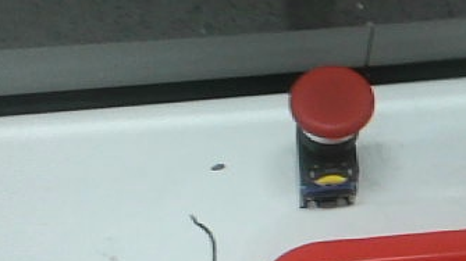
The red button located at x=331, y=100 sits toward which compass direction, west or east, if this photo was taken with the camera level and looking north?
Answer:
east
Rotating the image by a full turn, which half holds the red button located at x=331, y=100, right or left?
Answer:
right
